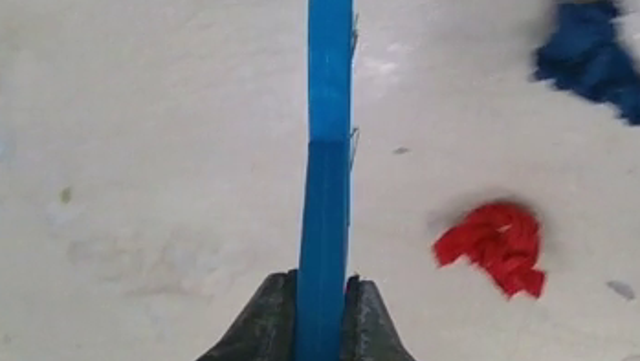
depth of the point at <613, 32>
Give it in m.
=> 0.279 m.
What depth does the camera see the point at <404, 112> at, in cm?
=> 32.1 cm.
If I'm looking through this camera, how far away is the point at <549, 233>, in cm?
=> 33.4 cm.
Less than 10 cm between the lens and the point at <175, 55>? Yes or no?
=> No.
